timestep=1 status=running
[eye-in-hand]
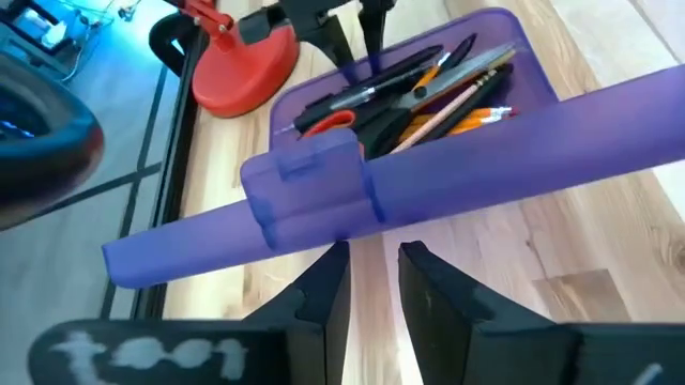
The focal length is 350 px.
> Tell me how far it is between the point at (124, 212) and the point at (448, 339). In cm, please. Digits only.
225.8
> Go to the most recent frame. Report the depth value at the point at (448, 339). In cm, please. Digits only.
6.7
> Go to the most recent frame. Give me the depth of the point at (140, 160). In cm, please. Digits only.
209.9
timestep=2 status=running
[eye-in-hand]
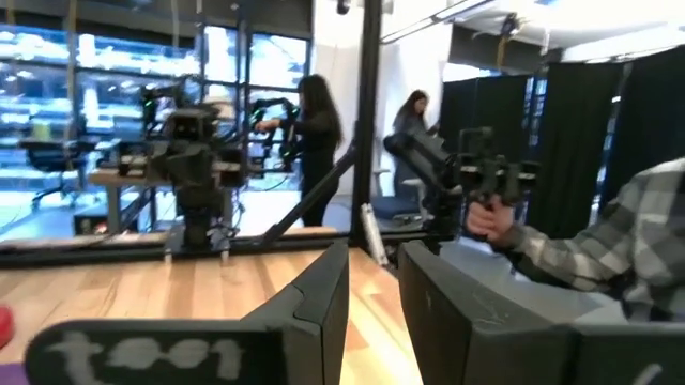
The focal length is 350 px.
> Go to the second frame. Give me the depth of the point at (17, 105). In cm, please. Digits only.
354.5
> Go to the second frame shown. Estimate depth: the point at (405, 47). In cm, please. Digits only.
452.7
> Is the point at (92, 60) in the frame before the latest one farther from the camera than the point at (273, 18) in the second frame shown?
no
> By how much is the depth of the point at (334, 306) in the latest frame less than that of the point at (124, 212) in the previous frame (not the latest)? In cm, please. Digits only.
187.3
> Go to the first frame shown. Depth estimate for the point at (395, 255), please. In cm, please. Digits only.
25.4
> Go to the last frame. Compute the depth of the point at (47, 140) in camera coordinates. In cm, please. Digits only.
362.7
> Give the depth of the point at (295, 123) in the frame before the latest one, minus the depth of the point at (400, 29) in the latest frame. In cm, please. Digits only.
-416.0
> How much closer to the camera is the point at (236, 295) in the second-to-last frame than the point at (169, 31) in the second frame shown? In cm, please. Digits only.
361.3
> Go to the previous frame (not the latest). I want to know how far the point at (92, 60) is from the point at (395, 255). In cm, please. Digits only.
399.7
